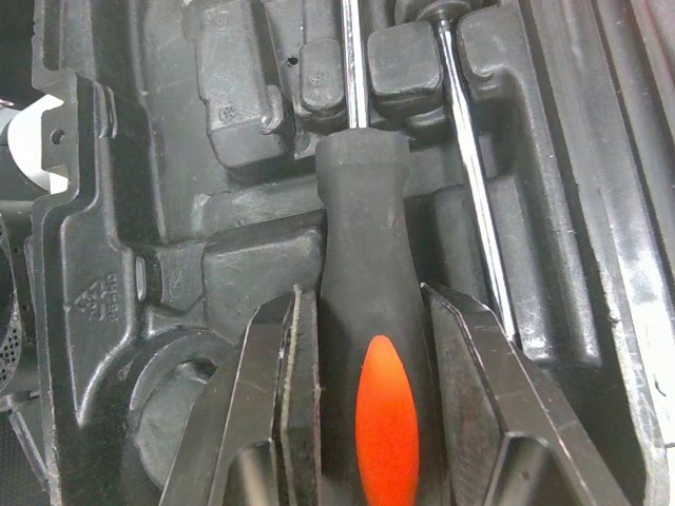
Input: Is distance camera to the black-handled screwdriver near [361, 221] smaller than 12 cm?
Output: Yes.
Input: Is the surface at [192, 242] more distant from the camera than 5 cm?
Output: Yes.
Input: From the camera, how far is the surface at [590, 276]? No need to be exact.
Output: ~8 cm.
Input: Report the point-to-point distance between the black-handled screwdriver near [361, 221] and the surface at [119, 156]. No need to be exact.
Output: ~9 cm.
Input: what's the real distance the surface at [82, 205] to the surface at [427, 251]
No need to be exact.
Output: ~10 cm.
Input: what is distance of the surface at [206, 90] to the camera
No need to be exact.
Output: ~12 cm.
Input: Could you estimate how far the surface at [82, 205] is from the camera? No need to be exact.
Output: ~12 cm.
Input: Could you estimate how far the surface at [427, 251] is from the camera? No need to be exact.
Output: ~11 cm.
